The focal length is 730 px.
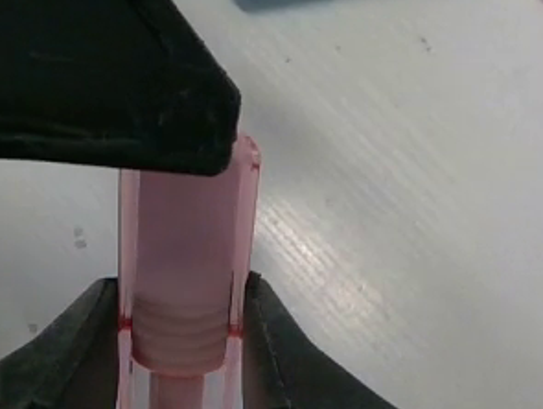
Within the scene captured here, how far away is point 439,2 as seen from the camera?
0.300 m

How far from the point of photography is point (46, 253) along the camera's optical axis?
290 millimetres

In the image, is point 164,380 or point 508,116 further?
point 508,116

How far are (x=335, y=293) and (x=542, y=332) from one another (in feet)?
0.241

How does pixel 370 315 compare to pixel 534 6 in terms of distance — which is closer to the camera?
pixel 370 315

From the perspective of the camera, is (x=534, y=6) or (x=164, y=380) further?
(x=534, y=6)

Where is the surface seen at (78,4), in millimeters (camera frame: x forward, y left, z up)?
(91, 25, 26)

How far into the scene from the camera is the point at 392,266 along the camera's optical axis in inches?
10.84

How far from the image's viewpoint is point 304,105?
0.967 feet

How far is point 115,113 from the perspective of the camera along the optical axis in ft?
0.318

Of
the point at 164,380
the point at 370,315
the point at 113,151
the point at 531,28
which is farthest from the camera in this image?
the point at 531,28

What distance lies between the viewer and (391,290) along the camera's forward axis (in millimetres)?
273

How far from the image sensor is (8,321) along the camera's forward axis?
28.5cm

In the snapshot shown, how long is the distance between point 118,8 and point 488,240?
0.210 meters

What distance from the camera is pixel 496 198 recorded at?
27.8 centimetres

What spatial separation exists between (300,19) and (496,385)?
0.162 metres

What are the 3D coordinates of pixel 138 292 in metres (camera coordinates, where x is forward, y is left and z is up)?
(0.134, 0.025, -0.016)

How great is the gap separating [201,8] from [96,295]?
0.683 feet

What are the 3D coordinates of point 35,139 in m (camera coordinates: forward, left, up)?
(0.092, 0.031, 0.009)

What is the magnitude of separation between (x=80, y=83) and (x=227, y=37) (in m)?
0.219

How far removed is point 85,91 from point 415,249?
0.200m

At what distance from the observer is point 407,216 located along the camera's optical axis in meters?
0.279

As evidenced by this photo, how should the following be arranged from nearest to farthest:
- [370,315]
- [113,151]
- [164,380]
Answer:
[113,151], [164,380], [370,315]
